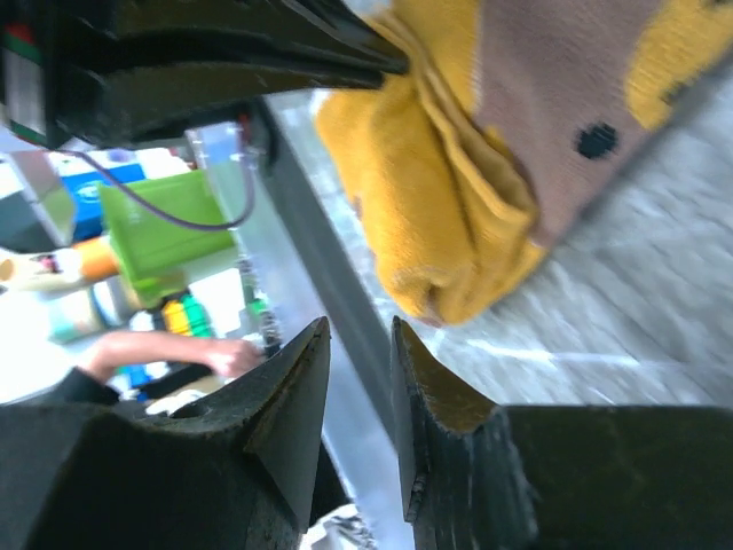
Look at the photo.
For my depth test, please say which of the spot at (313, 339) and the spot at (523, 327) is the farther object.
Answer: The spot at (523, 327) is farther.
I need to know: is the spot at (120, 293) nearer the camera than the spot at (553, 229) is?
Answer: Nope.
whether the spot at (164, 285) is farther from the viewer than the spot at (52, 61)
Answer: Yep.
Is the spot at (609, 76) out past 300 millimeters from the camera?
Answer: Nope.
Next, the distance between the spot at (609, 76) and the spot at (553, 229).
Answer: Just about 51 millimeters.
